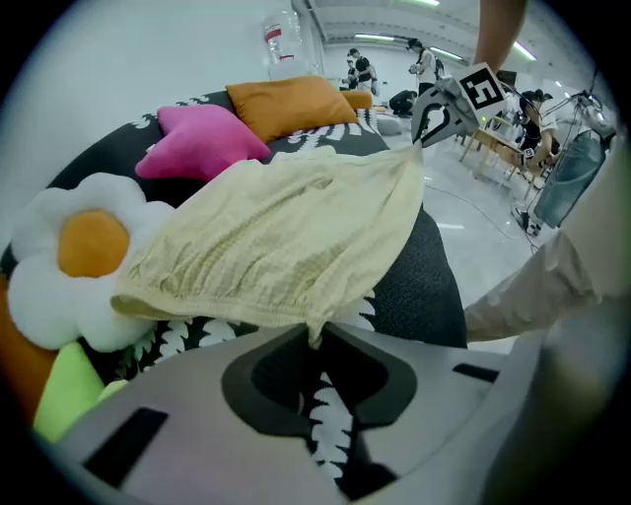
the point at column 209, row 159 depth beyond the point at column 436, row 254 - 6.1 cm
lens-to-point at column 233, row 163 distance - 26.5 cm
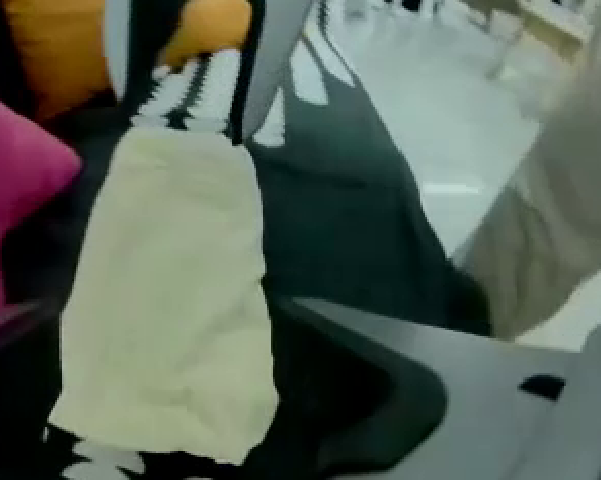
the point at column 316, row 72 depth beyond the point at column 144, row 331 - 32.2 cm
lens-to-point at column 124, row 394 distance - 13.7 cm
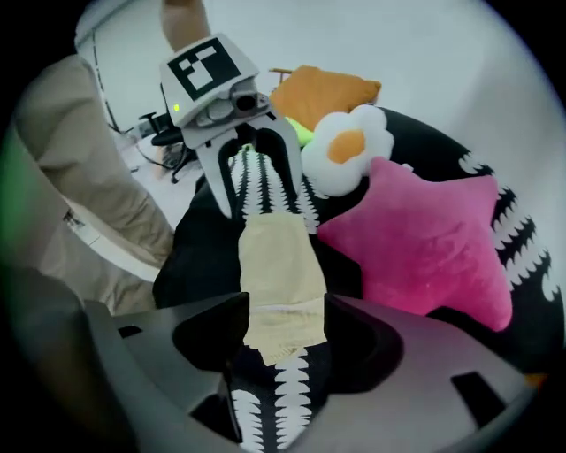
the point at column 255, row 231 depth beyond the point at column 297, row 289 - 5.6 cm
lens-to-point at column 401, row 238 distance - 14.4 cm
